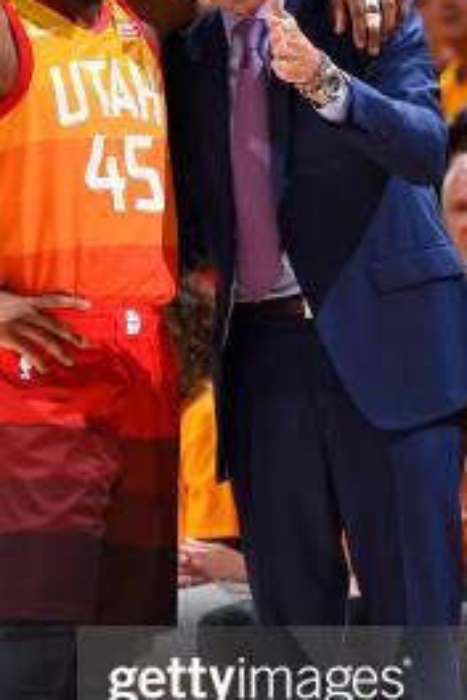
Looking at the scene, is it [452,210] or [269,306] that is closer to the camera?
[269,306]

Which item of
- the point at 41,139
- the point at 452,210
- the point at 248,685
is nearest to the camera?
the point at 41,139

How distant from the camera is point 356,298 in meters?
10.2

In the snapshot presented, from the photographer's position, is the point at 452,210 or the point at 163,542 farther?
the point at 452,210

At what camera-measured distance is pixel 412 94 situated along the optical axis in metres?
10.3

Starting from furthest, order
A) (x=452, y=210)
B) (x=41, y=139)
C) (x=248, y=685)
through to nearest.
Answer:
(x=452, y=210) > (x=248, y=685) > (x=41, y=139)

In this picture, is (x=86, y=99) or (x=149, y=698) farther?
(x=149, y=698)

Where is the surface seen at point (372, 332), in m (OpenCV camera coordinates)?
(0.22, -0.03, 10.18)

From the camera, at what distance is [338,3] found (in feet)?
33.7

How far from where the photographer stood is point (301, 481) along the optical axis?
10.4 meters

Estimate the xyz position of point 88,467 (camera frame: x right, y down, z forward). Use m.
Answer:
(-0.22, 0.18, 10.00)

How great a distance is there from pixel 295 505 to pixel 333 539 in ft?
0.33

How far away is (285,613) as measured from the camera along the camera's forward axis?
10480mm

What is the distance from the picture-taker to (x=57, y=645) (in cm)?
999

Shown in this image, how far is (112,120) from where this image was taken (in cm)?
1010

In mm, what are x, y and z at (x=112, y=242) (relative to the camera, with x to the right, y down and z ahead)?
(-189, -168, 10077)

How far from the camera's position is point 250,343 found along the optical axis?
1046 cm

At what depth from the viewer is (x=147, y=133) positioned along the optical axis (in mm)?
10203

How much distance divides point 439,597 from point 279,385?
0.44 meters

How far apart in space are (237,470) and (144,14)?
771 millimetres

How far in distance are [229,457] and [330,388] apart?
1.05 feet

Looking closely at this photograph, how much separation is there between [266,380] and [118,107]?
1.87 feet

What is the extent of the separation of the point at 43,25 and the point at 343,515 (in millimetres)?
964
